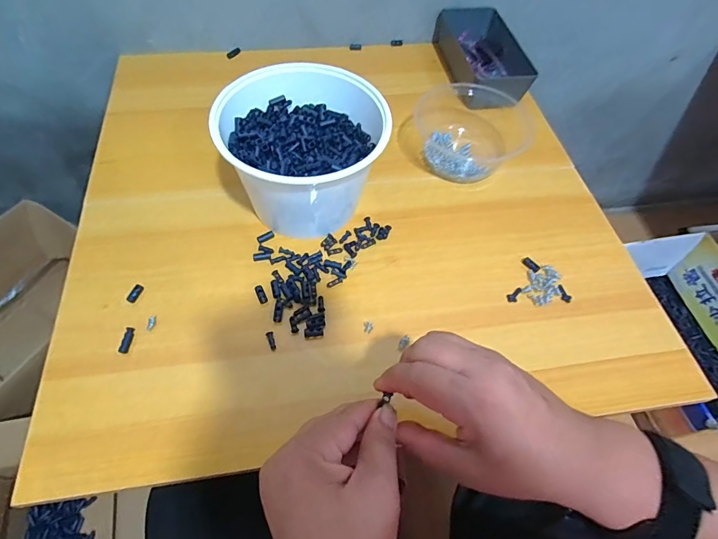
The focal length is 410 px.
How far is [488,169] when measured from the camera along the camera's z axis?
512 millimetres

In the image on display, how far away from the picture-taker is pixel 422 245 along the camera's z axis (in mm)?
460

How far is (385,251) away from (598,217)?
0.261 metres

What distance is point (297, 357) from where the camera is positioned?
37.9 cm

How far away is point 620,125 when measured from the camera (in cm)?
92.4

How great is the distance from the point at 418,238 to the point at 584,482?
0.935 feet

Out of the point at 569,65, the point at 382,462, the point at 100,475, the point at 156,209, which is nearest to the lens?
the point at 382,462

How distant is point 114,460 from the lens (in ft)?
1.060

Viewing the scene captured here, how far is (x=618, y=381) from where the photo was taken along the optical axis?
0.385 metres

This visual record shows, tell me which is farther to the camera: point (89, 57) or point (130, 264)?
point (89, 57)

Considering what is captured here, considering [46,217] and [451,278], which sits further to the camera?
[46,217]

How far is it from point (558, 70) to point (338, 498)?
0.832 m

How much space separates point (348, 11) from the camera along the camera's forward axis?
0.611 m

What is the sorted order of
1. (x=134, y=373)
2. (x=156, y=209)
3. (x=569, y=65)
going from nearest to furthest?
(x=134, y=373) → (x=156, y=209) → (x=569, y=65)

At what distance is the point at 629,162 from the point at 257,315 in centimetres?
101.0

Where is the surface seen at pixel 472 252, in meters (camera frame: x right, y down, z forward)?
(0.124, -0.019, 0.461)

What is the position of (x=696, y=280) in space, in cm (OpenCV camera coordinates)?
(75.6, 2.6, 95.6)

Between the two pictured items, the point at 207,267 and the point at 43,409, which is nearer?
the point at 43,409

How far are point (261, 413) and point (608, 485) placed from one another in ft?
0.823

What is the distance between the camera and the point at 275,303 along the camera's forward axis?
0.404m

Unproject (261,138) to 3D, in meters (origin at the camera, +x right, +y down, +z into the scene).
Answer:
(-0.100, -0.134, 0.423)

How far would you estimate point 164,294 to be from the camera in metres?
0.405

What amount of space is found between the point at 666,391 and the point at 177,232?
0.503 m
